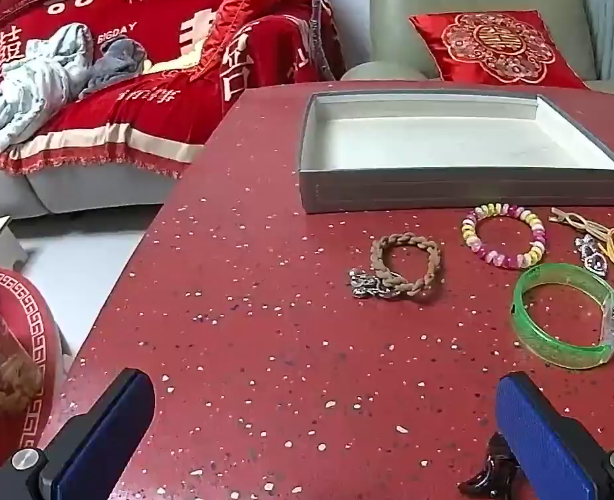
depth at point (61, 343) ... 53.3 cm
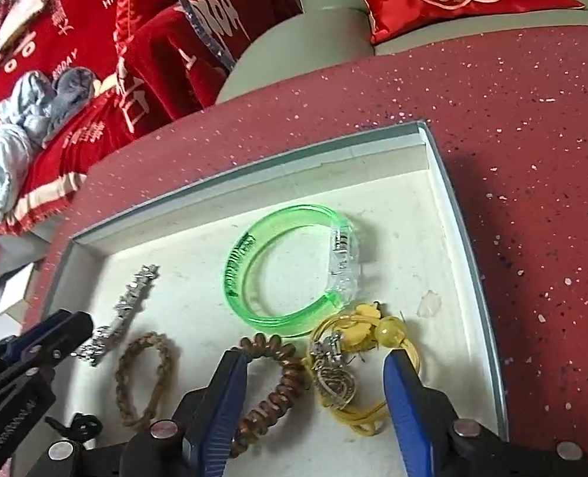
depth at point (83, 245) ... 27.9 cm
